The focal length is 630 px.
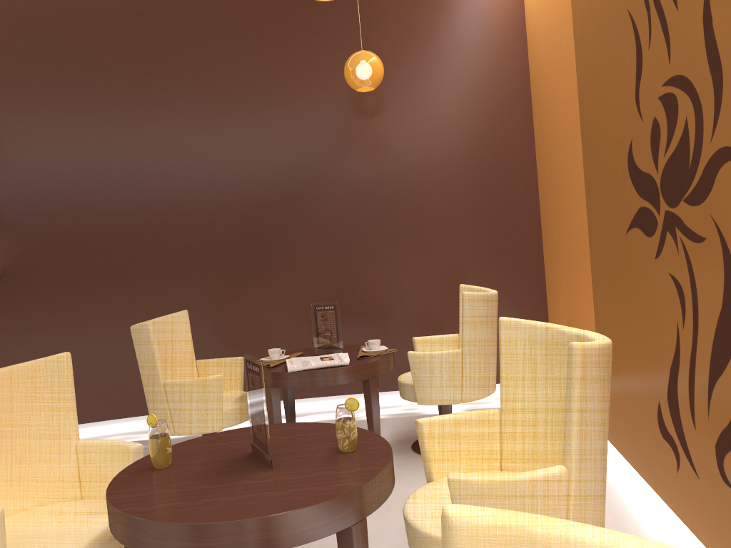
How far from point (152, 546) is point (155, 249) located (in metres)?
3.93

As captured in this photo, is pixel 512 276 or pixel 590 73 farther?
pixel 512 276

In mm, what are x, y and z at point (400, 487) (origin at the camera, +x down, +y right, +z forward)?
(1169, 193, 3463)

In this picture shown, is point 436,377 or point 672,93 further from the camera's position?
point 436,377

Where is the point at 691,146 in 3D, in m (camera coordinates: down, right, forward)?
(-0.44, 1.13, 2.19)

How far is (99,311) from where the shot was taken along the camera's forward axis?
5171 mm

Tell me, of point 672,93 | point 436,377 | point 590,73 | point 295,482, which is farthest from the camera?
point 436,377

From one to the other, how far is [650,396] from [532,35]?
3.17 metres

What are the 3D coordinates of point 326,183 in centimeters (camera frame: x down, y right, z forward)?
(-76, -33, 530)

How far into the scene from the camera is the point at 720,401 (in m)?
2.12

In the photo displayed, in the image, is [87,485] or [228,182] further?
[228,182]

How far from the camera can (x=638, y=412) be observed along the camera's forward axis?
303 cm

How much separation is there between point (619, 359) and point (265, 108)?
345 centimetres

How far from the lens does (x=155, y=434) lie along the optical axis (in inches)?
78.2

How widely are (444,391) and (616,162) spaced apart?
161 cm

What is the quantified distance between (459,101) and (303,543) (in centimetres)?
428

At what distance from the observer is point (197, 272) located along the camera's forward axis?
529 cm

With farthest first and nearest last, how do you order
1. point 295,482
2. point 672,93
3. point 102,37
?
point 102,37 → point 672,93 → point 295,482

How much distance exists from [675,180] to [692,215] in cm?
19

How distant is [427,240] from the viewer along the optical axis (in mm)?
5284

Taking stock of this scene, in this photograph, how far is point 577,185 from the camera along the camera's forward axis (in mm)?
3847

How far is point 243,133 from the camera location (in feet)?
17.3

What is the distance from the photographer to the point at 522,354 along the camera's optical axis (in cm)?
231
